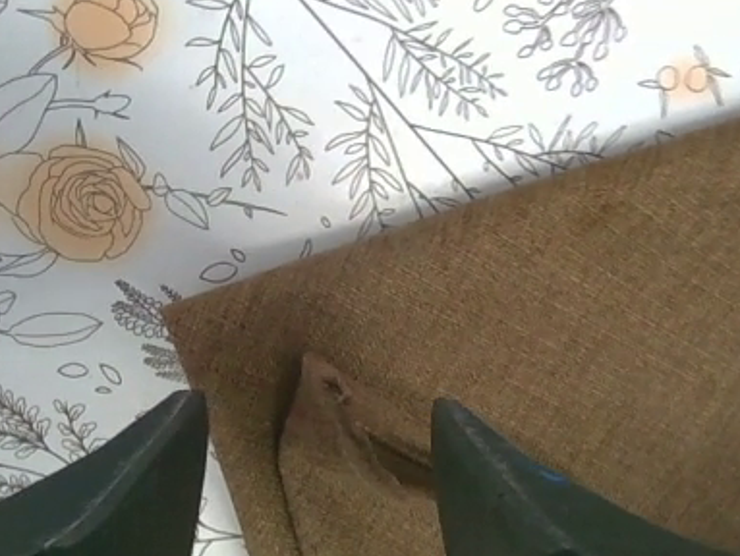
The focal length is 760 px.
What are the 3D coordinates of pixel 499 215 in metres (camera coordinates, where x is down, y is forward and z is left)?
(-0.015, 0.183, -0.030)

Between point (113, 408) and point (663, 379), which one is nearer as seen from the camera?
point (113, 408)

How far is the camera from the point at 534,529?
8.2 centimetres

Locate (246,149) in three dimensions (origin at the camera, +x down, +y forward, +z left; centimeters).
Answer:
(-2.9, 17.5, 2.8)

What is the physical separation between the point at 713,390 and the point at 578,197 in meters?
0.083

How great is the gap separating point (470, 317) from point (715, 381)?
86 mm

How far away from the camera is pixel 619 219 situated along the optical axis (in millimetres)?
196

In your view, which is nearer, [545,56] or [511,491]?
[511,491]

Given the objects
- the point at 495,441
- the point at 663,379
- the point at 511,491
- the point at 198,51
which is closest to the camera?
the point at 511,491

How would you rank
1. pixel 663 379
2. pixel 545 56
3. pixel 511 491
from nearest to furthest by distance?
pixel 511 491, pixel 545 56, pixel 663 379

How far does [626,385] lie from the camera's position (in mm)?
217

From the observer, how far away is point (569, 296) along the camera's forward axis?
0.664 feet

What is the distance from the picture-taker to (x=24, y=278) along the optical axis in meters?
0.168

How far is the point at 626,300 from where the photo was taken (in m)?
0.209

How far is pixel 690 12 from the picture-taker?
198 mm

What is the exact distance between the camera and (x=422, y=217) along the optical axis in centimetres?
19.2

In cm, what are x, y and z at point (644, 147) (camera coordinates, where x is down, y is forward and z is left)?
(-3.3, 19.9, -6.9)

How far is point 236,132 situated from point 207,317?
43 mm

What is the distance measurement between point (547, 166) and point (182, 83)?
0.093m

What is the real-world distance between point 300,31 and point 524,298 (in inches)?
3.35

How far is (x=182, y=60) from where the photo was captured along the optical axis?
6.52 inches

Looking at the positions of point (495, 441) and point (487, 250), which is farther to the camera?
point (487, 250)

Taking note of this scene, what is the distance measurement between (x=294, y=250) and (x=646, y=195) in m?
0.089
